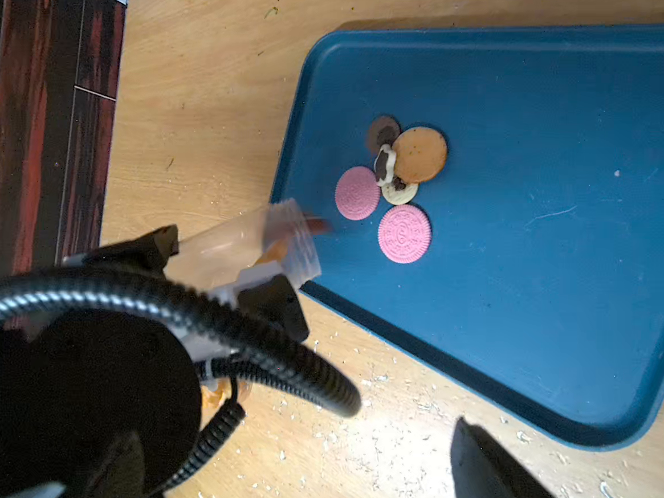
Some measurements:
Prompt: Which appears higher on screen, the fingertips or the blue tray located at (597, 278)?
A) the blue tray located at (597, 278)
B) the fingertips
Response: A) the blue tray located at (597, 278)

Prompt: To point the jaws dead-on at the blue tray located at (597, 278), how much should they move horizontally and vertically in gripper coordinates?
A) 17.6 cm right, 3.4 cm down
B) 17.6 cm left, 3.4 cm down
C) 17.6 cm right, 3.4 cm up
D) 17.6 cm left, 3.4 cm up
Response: A) 17.6 cm right, 3.4 cm down

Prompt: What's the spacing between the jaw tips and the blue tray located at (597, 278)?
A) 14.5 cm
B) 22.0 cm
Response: B) 22.0 cm

